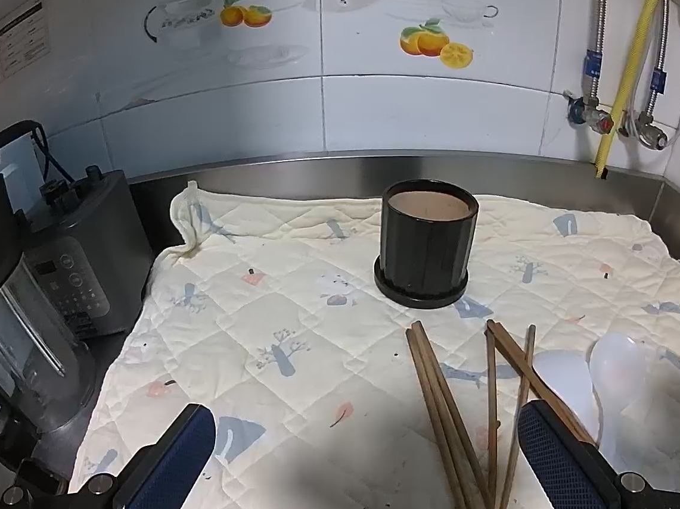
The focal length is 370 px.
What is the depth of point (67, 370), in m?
0.288
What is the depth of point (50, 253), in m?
0.276
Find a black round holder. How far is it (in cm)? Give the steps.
Pixel: (428, 264)
Edge pixels: (380, 237), (469, 251)
Size in pixels = √((469 - 380)² + (251 - 237)²) = 90 px
Physical size ≈ 9.5 cm
Depth = focal length × physical size / size in pixels = 370 × 9.5 / 90 = 39.1 cm
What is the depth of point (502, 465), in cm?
26.4
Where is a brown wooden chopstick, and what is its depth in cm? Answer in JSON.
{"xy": [418, 328], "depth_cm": 37.9}
